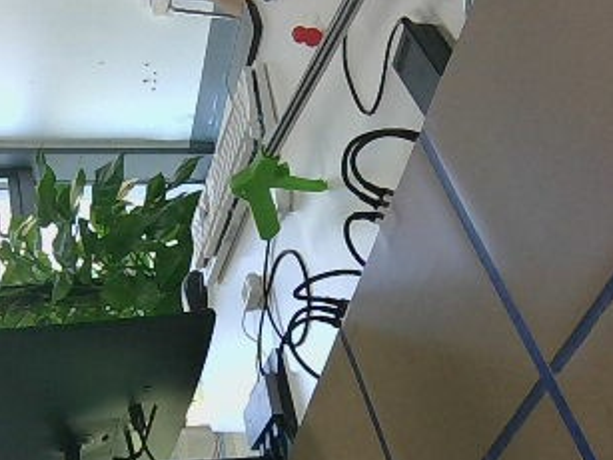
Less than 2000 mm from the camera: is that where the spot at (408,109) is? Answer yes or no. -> yes
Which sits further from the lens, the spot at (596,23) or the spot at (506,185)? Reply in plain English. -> Between the spot at (506,185) and the spot at (596,23), the object deeper in the scene is the spot at (506,185).
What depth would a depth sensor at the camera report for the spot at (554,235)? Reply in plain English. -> In this image, the depth of the spot at (554,235) is roughly 579 mm.
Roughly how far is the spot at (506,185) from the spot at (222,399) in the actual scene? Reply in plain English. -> A straight line from the spot at (506,185) to the spot at (222,399) would be 1039 mm long.
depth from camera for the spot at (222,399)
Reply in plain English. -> In camera coordinates, the spot at (222,399) has a depth of 1578 mm.
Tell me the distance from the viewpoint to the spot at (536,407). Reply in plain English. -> The z-distance from the camera to the spot at (536,407) is 597 mm.
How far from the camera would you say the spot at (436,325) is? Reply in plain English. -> From the viewpoint of this photo, the spot at (436,325) is 719 mm away.
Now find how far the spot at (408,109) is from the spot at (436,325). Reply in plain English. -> The real-world distance between the spot at (436,325) and the spot at (408,109) is approximately 276 mm.
